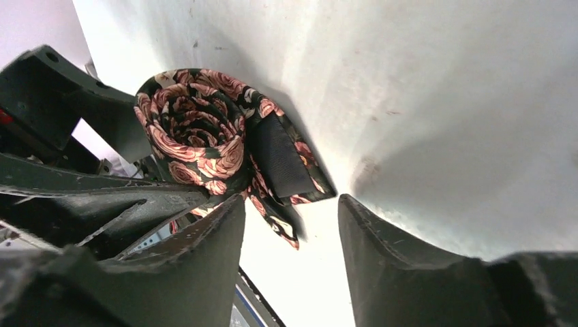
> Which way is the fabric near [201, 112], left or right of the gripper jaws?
left
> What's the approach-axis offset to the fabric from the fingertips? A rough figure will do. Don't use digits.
seven centimetres
